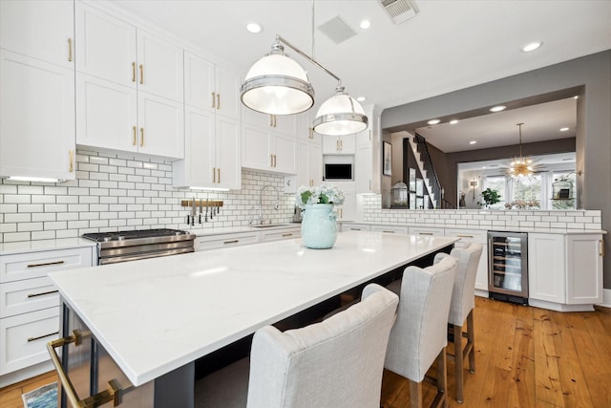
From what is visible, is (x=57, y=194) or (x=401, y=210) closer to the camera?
(x=57, y=194)

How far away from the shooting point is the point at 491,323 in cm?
271

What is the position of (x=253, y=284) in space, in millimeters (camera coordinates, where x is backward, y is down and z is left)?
(-1018, 298, 193)

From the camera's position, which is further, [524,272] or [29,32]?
[524,272]

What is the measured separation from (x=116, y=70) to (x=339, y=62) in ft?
7.42

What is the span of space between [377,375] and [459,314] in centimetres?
106

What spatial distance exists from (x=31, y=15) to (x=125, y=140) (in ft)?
3.28

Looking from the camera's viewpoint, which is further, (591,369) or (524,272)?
(524,272)

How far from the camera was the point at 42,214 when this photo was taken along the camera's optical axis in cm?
223

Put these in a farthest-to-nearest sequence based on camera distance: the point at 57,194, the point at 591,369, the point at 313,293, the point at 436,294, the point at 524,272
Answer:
the point at 524,272 → the point at 57,194 → the point at 591,369 → the point at 436,294 → the point at 313,293

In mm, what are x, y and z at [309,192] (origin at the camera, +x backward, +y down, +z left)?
(-1799, -75, -28)

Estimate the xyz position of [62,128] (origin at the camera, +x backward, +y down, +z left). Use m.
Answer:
(-2.11, -0.58, 1.87)

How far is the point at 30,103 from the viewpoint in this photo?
1973 mm

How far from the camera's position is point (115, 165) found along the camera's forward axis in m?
2.65

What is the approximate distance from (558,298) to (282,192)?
3662mm

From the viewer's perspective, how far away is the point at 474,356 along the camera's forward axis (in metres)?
2.12

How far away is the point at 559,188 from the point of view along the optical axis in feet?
13.6

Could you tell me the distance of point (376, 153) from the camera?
15.2 ft

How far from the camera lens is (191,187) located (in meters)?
3.04

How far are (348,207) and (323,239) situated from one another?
306 centimetres

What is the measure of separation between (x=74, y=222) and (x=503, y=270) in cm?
457

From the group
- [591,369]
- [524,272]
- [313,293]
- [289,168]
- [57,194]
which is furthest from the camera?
[289,168]

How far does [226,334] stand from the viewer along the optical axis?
0.62m
